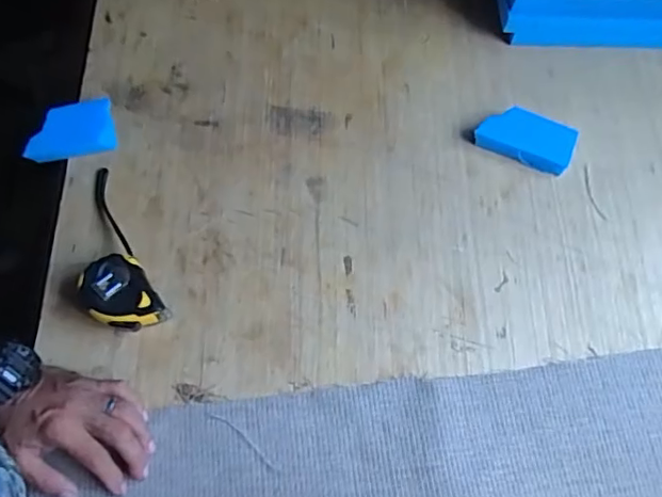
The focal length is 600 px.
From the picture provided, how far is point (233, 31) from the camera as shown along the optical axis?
31.21 inches

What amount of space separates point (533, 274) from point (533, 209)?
0.08 meters

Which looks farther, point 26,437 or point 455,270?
point 455,270

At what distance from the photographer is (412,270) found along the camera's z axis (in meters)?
0.67

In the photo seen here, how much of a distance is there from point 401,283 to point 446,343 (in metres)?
0.08

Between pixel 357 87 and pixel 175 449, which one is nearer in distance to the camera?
pixel 175 449

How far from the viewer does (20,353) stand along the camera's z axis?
0.56 metres

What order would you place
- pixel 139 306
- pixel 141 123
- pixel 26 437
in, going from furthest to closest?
1. pixel 141 123
2. pixel 139 306
3. pixel 26 437

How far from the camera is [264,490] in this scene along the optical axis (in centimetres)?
57.1

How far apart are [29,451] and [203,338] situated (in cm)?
18.7

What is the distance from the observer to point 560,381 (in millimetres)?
627

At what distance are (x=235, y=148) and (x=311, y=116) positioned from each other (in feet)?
0.34

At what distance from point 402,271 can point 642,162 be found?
33.5 centimetres

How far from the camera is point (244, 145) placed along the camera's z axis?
0.73m

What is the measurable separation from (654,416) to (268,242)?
0.45 meters

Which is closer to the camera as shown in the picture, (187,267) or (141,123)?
(187,267)

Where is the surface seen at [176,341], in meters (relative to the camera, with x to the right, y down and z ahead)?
(-0.162, 0.097, 0.624)

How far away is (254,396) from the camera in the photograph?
0.61m

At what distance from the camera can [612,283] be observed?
671 mm

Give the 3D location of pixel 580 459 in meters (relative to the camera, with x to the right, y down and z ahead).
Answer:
(0.249, 0.210, 0.596)

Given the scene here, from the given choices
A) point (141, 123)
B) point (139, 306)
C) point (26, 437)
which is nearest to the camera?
point (26, 437)

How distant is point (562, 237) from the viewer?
68.9 centimetres

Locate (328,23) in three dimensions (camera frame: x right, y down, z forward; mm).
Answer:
(-3, -300, 797)
